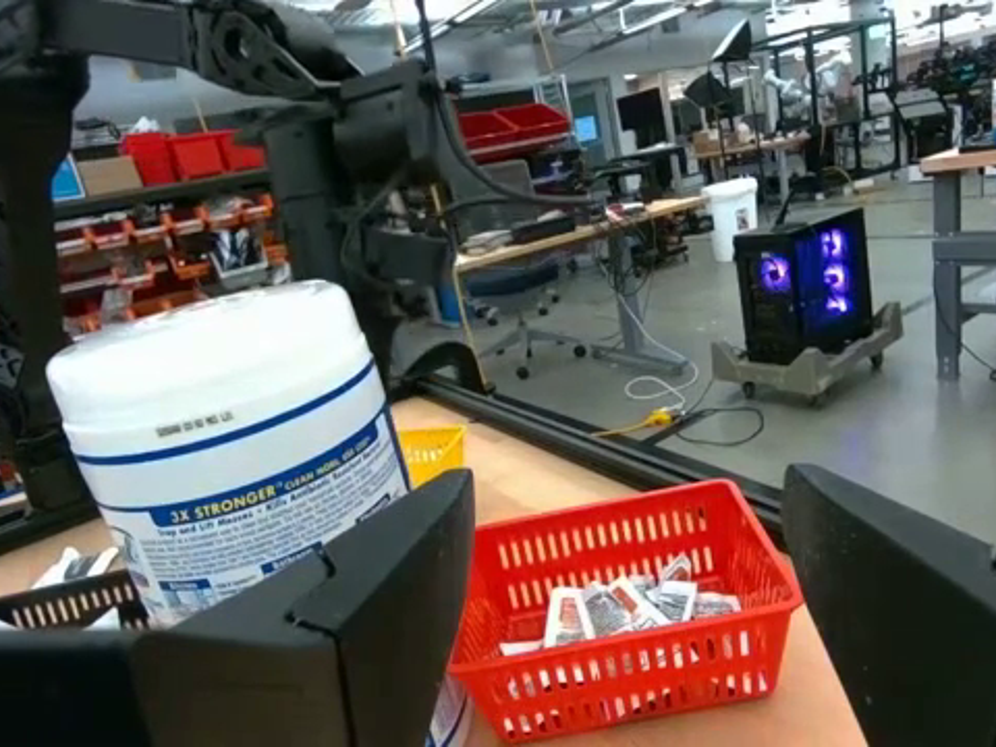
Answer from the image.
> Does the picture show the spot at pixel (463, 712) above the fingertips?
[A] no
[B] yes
[A]
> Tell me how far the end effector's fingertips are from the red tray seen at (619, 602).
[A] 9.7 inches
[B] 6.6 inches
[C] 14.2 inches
[A]
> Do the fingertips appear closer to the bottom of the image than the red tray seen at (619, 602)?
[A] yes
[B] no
[B]
